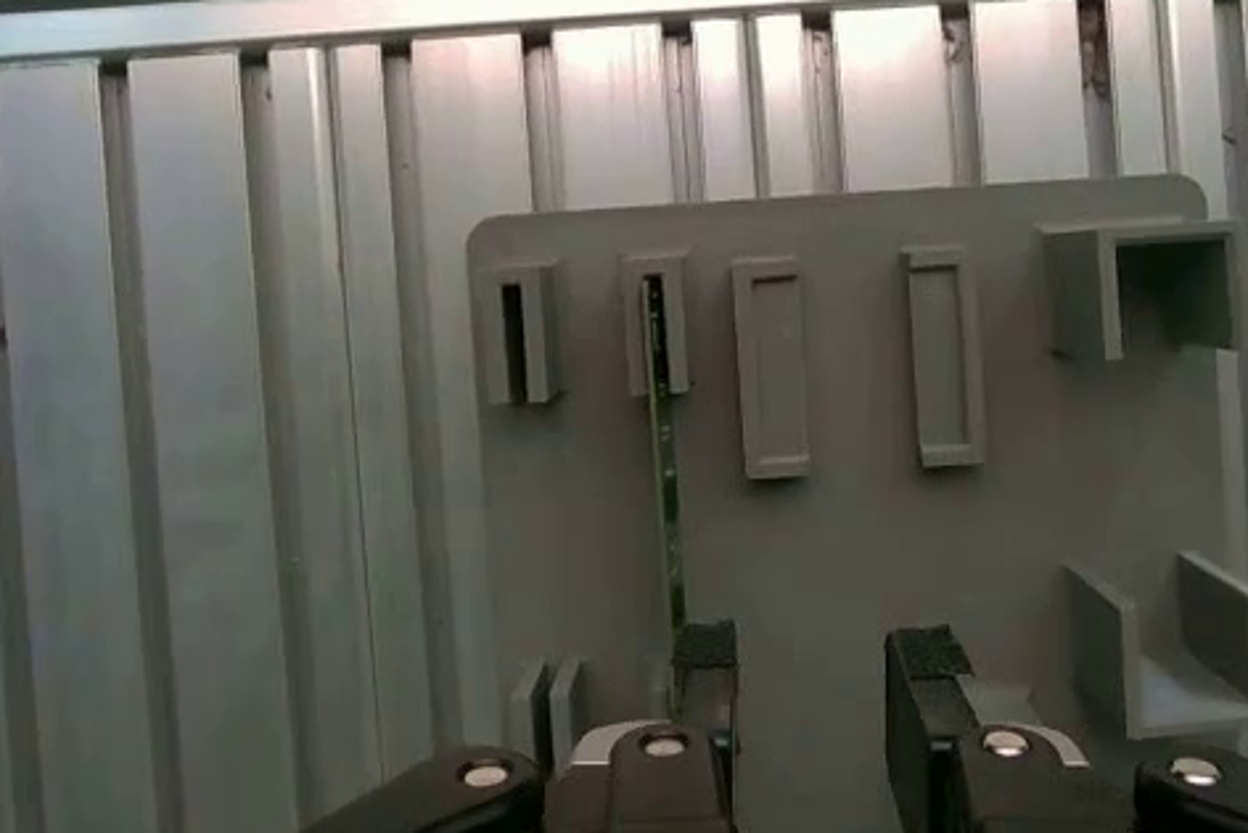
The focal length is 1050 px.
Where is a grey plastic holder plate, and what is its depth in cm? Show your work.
Position in the image: (895, 458)
Opposite edges: (491, 564), (1222, 517)
Apparent span = sqrt((1222 - 491)^2 + (564 - 517)^2) = 733 px
Physical span ≈ 20.5 cm
Distance from the camera = focal length * physical span / apparent span = 1050 * 20.5 / 733 = 29.4 cm
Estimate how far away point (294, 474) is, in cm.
29.4
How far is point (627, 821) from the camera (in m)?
0.10
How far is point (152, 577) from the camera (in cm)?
29.3
